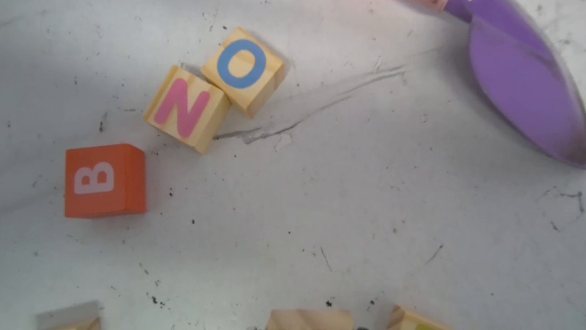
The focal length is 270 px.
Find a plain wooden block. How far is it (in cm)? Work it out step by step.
Position in the image: (243, 69)
Endpoints: (226, 94), (265, 47)
Size in the image = √((265 − 226)² + (94 − 47)²) = 61 px
Physical size ≈ 3.0 cm
Depth = focal length × physical size ÷ size in the image = 270 × 3.0 ÷ 61 = 13.3 cm
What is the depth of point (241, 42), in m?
0.14
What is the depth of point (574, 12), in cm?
15.9
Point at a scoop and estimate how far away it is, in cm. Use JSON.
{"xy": [521, 72], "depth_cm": 12.3}
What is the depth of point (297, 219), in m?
0.14
